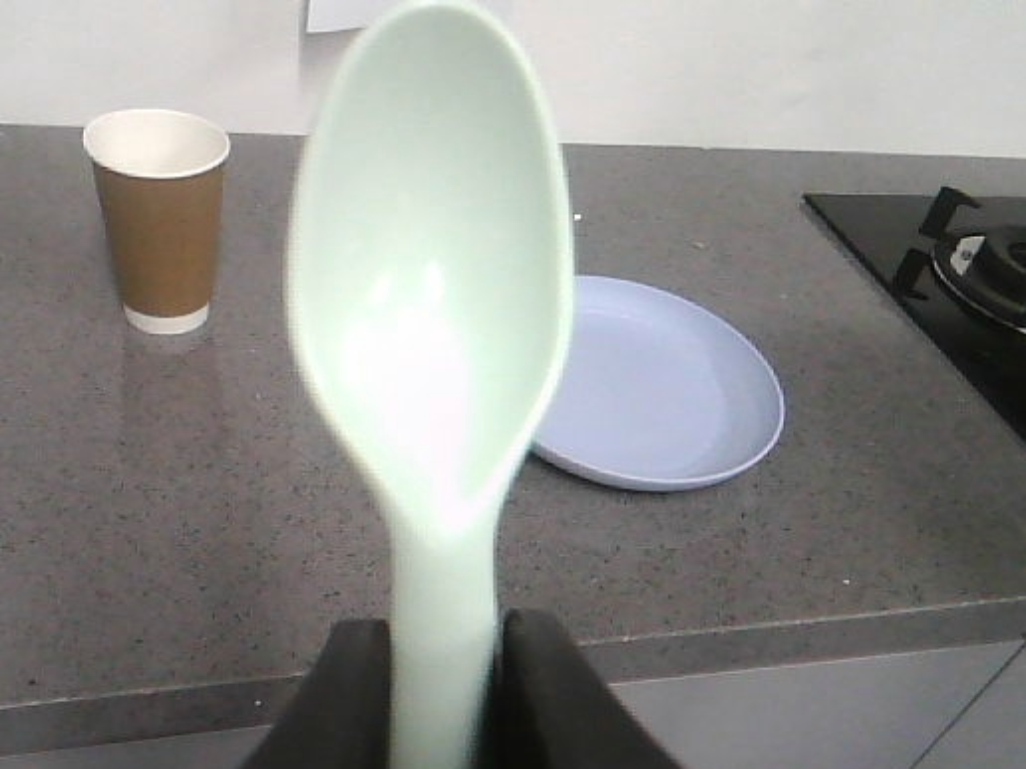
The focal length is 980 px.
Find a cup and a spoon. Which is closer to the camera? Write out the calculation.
Cup: pixel (158, 159), depth: about 65.8 cm
Spoon: pixel (428, 229), depth: about 13.9 cm
Depths: 13.9 < 65.8
Answer: spoon
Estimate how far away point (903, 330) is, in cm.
82.7
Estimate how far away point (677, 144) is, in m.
1.03
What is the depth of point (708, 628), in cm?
56.5
